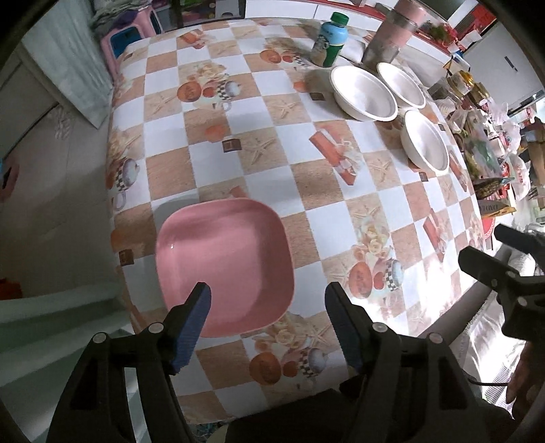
1. Q: distance between the plate at (223, 264) and point (144, 120), in inches? Just the number.
9.6
2. Point (395, 95) vs the plate at (223, 264), which is nearer the lens?
plate at (223, 264)
3. Please tell me the depth of point (161, 163) as seen from the camera. (in inches) Just the number.
9.4
4. How far does point (311, 318) lie from the point of view of this shot, in inches? Just the number.
9.6
5. How far are point (161, 163) and point (395, 95) from each other, in inches? Just the number.
16.3
6. i need the depth for point (184, 381)
(in inches) Just the number.
8.1
7. If I drew a straight line from point (170, 268) to point (311, 318), how long would it be, in inches? Just the number.
7.0
